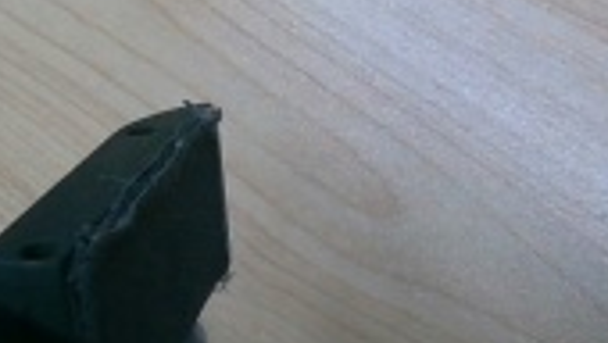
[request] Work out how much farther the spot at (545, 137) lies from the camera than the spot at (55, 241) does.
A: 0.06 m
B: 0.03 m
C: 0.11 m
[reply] A
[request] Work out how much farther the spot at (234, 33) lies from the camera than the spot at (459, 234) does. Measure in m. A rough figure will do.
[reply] 0.02 m
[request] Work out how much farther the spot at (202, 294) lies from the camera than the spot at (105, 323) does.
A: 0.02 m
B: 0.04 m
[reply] A
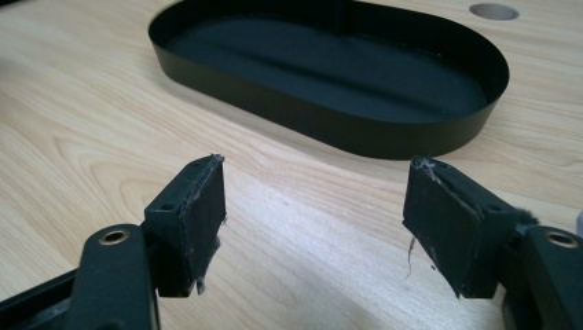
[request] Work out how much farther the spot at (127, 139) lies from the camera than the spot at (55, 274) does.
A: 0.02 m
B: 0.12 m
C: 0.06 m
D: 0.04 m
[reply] C
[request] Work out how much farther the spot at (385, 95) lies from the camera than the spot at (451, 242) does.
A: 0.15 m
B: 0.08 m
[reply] A
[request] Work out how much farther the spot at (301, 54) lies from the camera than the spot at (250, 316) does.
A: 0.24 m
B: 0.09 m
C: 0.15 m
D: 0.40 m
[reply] C
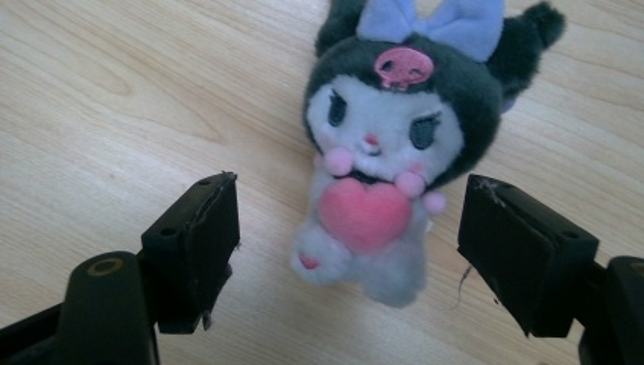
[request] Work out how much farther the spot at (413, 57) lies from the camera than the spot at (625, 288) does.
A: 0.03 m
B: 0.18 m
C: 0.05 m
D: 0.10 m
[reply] C
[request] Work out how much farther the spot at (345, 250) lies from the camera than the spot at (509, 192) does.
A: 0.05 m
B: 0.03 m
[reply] B
